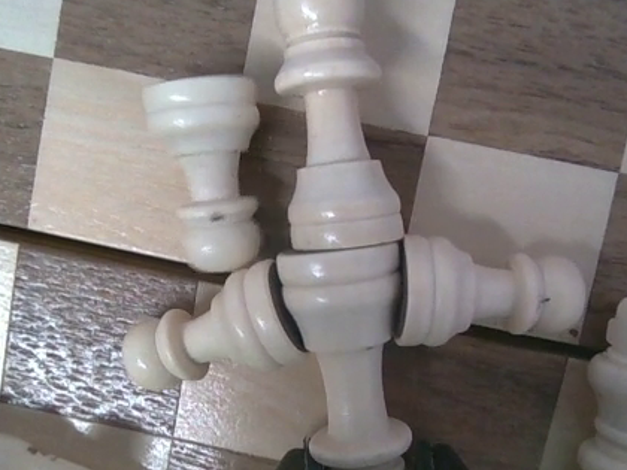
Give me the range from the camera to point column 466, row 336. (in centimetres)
9.3 centimeters.
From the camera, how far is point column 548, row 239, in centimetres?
9.1 centimeters.
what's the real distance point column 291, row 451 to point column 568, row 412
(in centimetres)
4.5 centimeters.
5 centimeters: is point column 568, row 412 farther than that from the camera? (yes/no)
Yes.
